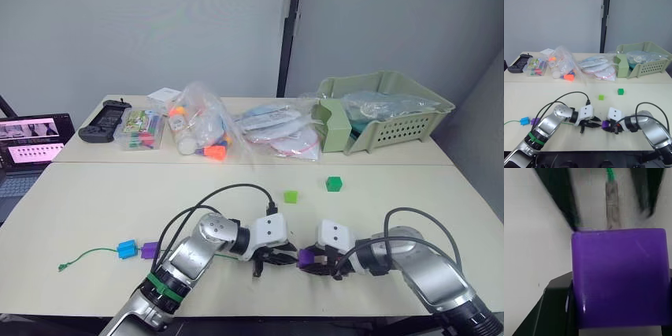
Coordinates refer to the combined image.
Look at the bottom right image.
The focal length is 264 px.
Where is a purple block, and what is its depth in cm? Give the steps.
Pixel: (622, 276)
Endpoints: (572, 279), (670, 276)
Apparent size = sqrt((670 - 572)^2 + (279 - 276)^2) = 98 px
True size: about 2.9 cm
Depth = focal length * true size / apparent size = 264 * 2.9 / 98 = 7.8 cm
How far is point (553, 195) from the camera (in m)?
0.096
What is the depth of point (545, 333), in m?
0.064
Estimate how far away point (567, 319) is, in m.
0.066
